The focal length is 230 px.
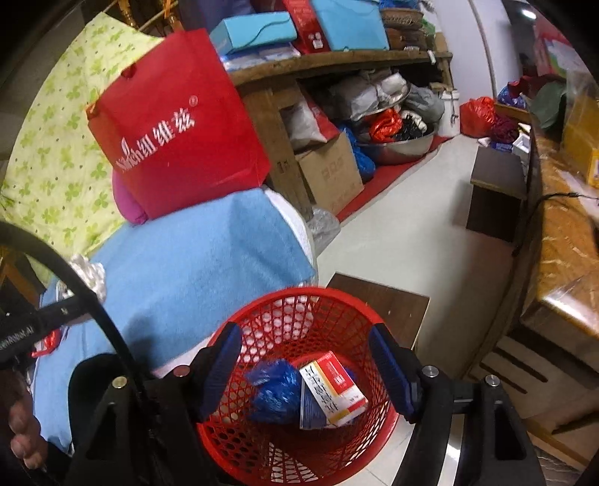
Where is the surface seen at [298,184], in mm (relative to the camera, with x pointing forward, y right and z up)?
(734, -16, 263)

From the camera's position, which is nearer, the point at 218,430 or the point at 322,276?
the point at 218,430

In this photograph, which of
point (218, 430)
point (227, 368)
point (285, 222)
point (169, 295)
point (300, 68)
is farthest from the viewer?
point (300, 68)

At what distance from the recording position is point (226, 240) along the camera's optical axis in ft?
1.034

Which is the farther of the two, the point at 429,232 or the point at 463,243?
the point at 429,232

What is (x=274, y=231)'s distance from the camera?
35.7 cm

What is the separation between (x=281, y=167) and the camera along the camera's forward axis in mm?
666

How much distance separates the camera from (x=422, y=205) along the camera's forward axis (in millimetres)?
856

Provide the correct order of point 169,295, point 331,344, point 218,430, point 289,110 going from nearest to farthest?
point 218,430, point 169,295, point 331,344, point 289,110

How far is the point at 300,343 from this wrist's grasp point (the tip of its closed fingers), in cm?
24.1

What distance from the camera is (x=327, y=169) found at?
2.800 feet

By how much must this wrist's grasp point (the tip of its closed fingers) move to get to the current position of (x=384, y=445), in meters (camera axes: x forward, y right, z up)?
(0.009, 0.067, -0.117)

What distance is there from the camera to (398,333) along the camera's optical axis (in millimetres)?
340

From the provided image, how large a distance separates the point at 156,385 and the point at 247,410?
0.270 meters

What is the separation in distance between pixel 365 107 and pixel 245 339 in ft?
3.480

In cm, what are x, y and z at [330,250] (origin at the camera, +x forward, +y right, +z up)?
(85.8, 10.2, 4.9)

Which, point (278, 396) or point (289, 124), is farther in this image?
point (289, 124)

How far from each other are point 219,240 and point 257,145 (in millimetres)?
202

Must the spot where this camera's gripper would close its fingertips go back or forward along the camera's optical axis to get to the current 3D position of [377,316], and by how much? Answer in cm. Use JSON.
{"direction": "forward", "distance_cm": 10.1}

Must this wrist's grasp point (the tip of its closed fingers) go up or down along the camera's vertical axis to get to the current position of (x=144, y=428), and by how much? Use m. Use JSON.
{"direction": "down", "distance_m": 0.024}

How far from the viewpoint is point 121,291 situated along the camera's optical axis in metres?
0.323

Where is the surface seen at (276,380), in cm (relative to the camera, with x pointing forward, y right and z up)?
(29.4, -3.8, -16.7)

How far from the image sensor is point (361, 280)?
0.433 meters

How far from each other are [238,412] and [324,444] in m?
0.132

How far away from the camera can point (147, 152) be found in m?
0.313

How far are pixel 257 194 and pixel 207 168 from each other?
10.5 centimetres

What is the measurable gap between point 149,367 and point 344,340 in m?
0.284
